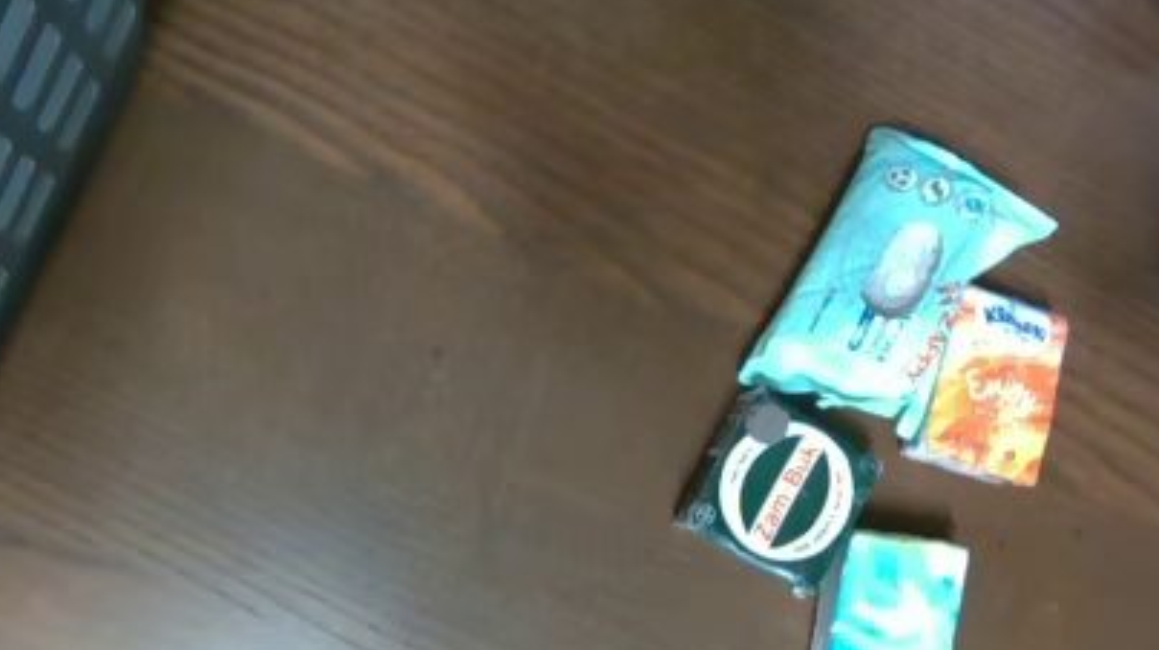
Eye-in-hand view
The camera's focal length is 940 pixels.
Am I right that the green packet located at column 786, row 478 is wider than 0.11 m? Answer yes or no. no
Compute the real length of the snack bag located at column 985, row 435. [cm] Around 7.5 cm, longest side.
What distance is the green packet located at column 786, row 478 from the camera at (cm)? About 37.8 cm.
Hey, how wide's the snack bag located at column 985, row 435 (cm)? It measures about 5.1 cm.
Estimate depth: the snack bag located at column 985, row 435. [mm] I'd say 381 mm.
